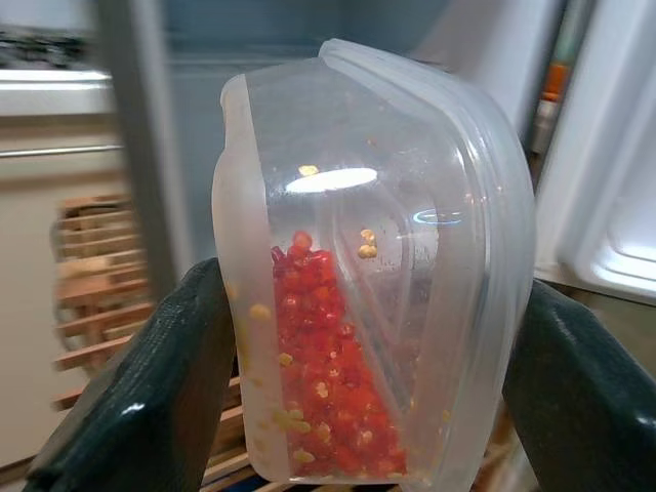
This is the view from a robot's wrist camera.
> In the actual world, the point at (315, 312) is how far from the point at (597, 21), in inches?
They're about 15.4 in apart.
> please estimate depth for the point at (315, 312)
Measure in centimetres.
It's 8.5 cm away.
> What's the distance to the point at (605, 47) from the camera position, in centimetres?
Approximately 33.9 cm.
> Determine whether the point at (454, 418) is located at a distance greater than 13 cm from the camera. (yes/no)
no
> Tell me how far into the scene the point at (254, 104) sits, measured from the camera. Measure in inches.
Depth: 4.1 in.
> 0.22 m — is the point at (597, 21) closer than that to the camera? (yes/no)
no
